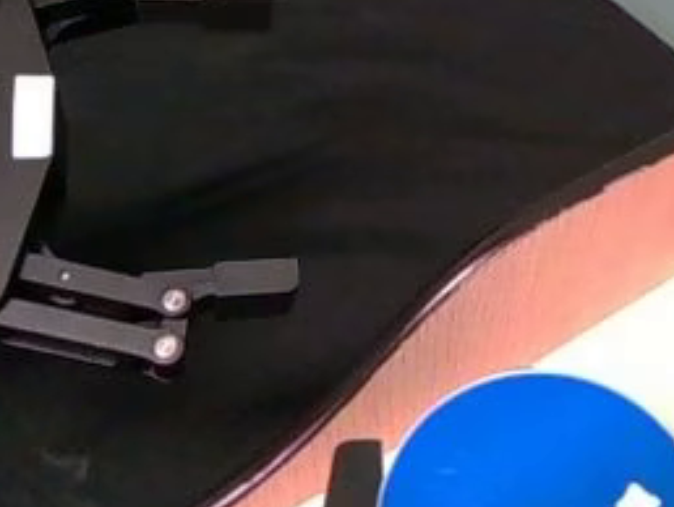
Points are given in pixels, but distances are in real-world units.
Pixel (617, 212) and pixel (338, 351) sit about 15 cm from each other.
Pixel (223, 48) and pixel (586, 354) sit about 27 cm from each other.
Pixel (643, 231) and pixel (513, 181) sit about 17 cm from each other.
Depth-wise, of pixel (643, 231) and pixel (338, 351), the nearer is pixel (643, 231).
Between pixel (586, 354) and pixel (223, 48), the one more in the foreground is pixel (586, 354).
